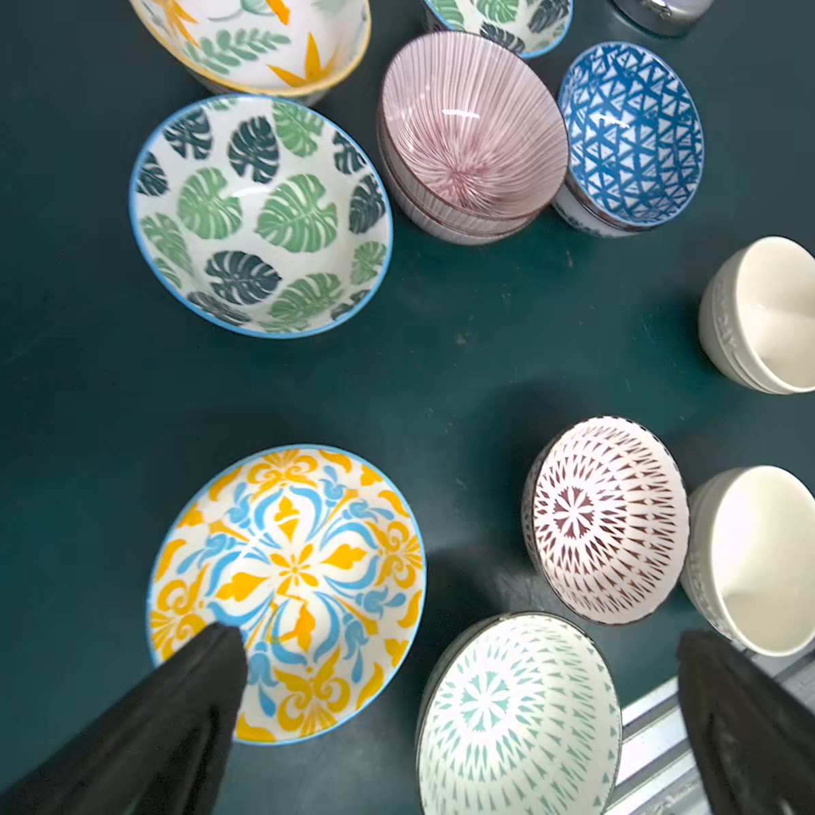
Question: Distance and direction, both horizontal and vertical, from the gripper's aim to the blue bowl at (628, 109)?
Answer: 0.124 metres to the right and 0.112 metres up.

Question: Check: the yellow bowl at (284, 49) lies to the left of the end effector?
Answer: Yes.

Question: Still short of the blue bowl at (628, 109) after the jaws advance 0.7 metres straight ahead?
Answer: No.

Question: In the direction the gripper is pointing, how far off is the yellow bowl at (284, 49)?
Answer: Something like 0.289 metres.

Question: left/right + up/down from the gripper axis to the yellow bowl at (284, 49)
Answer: You'd move 0.112 metres to the left and 0.140 metres up.

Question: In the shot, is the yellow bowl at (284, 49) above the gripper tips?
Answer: Yes.

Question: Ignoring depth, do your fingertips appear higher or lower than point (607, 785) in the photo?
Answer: The fingertips are higher in the photo.

